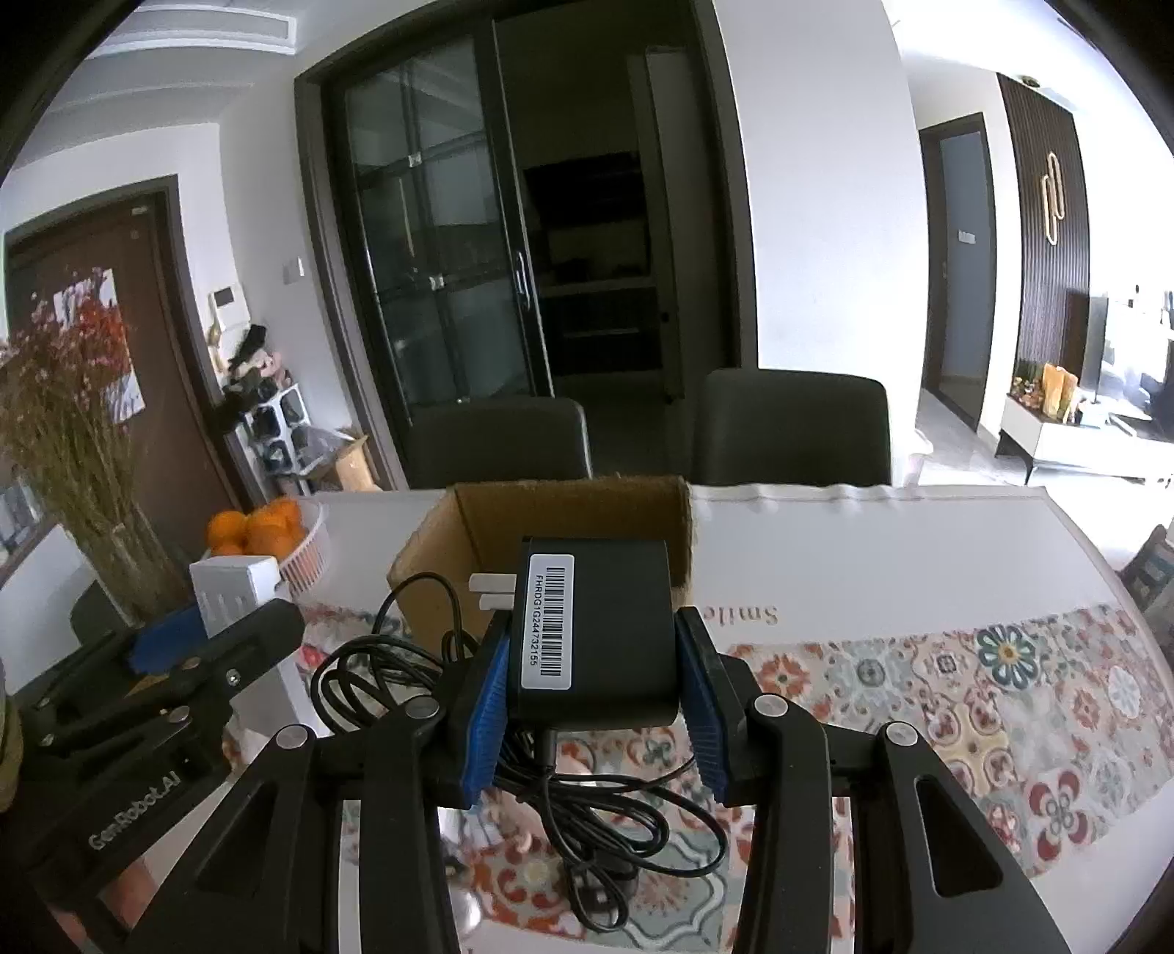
how far is the black power adapter near 593,637 from the cardboard box near 475,528 in real life
=> approximately 14.9 inches
Can I get the width of the black power adapter near 593,637?
=> approximately 1.6 inches
